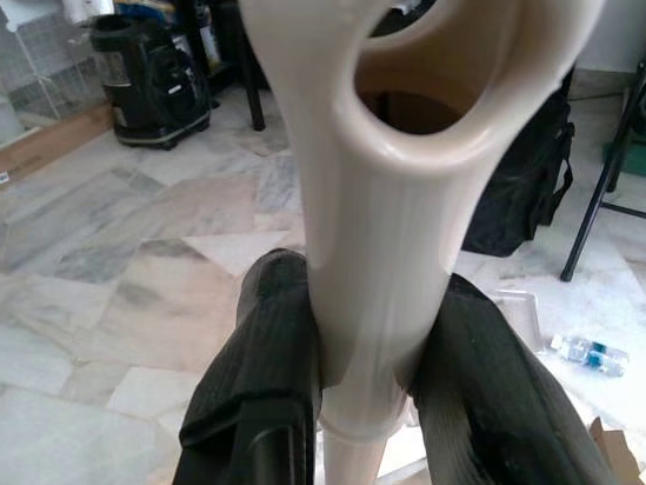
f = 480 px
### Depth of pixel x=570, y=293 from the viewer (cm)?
about 100.2 centimeters

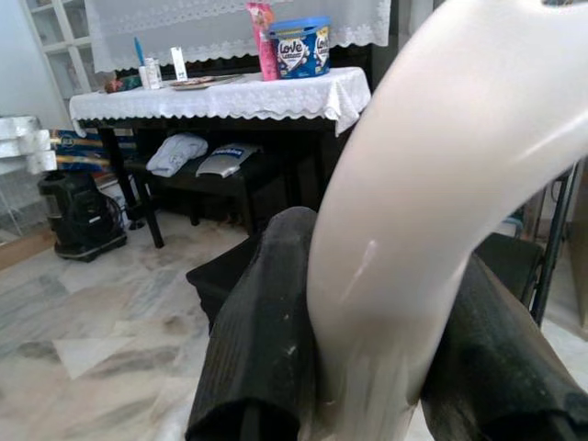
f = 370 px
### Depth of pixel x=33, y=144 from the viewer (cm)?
about 162.5 centimeters

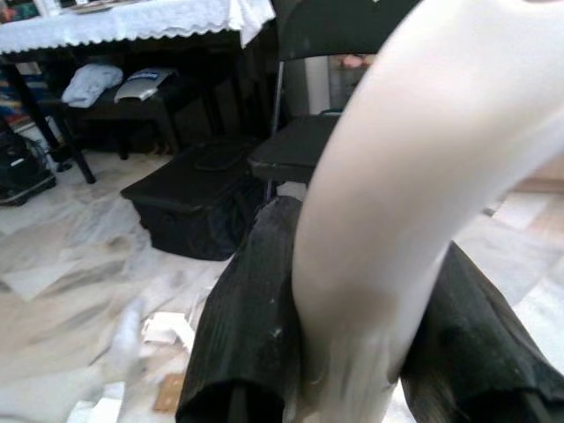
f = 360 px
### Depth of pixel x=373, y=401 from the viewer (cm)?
about 7.1 centimeters

